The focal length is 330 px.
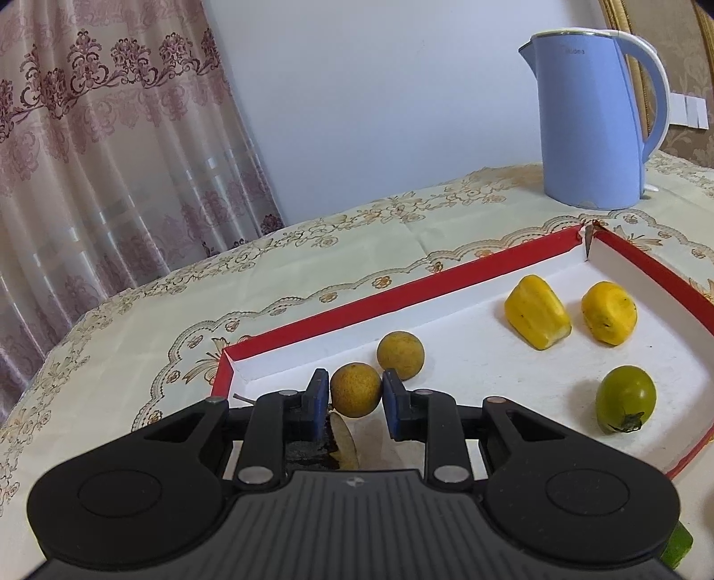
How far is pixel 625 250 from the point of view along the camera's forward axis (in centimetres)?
19.1

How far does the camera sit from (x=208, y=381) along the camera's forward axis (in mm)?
257

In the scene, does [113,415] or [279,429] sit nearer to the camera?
[279,429]

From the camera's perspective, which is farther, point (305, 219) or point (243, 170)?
point (305, 219)

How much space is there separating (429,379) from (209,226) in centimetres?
102.9

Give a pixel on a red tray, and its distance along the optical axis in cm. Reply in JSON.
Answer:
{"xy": [357, 307], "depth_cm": 23.3}

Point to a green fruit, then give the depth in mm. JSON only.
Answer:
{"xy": [626, 398], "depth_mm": 111}

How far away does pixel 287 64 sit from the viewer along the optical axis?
0.90 metres

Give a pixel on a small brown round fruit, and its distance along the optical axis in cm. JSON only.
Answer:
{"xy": [355, 389], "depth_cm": 12.5}

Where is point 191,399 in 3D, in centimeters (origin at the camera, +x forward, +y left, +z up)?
(24.1, 13.3, -8.4)

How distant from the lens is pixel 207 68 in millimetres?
919

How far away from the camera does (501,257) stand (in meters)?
0.23

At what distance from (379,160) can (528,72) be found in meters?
0.58

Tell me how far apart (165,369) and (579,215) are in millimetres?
475

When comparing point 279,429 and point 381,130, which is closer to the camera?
point 279,429

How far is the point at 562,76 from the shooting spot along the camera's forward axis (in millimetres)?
267

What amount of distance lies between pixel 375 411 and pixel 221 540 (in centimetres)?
15.2

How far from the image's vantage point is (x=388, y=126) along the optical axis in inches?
38.02

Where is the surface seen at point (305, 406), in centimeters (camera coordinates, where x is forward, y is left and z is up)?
(10.2, 1.6, -3.5)

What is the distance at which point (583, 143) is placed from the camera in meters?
0.29
